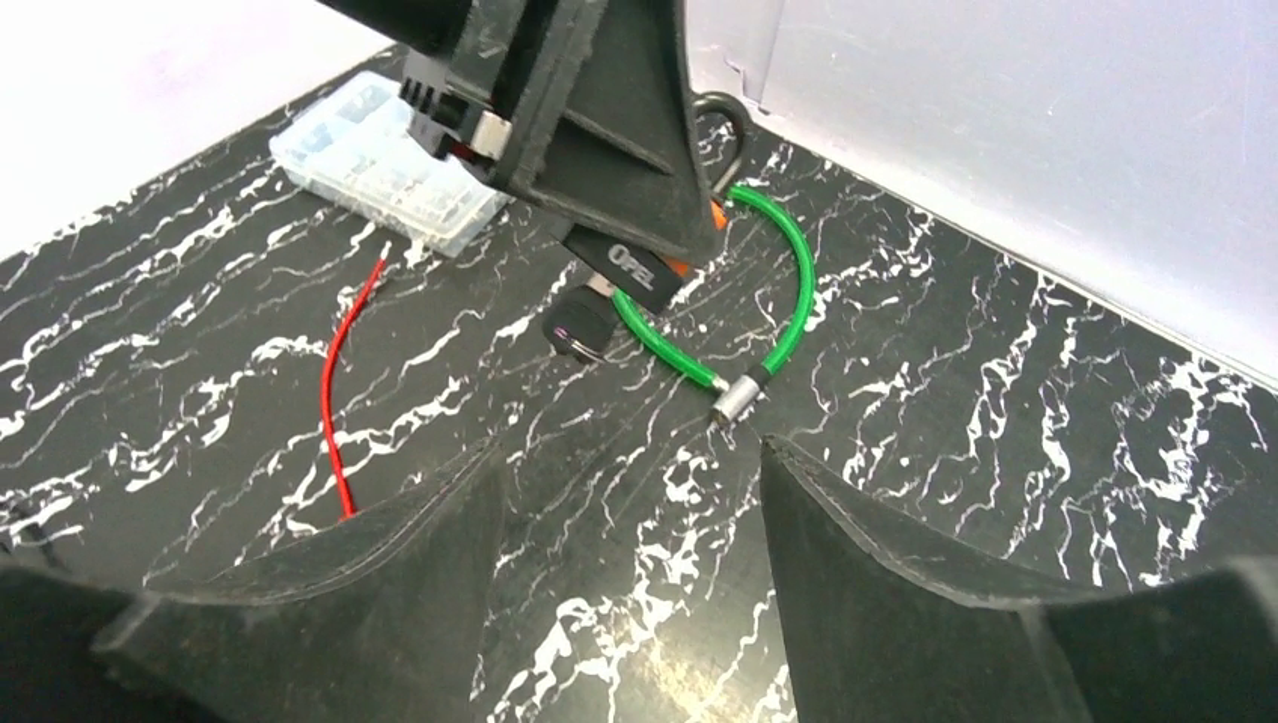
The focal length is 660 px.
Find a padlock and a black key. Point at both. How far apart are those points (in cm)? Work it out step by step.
Padlock: at (712, 216), depth ≈ 21.0 cm
Black key: at (580, 323), depth ≈ 22.3 cm
Gap in the image plane ≈ 5.5 cm
Depth gap = 22.3 - 21.0 = 1.3 cm
Straight-line distance = √(gap in the image plane² + depth gap²) = √(5.5² + 1.3²) = 5.7 cm
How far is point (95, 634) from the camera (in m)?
0.041
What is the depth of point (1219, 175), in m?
0.487
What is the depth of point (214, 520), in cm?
44.5
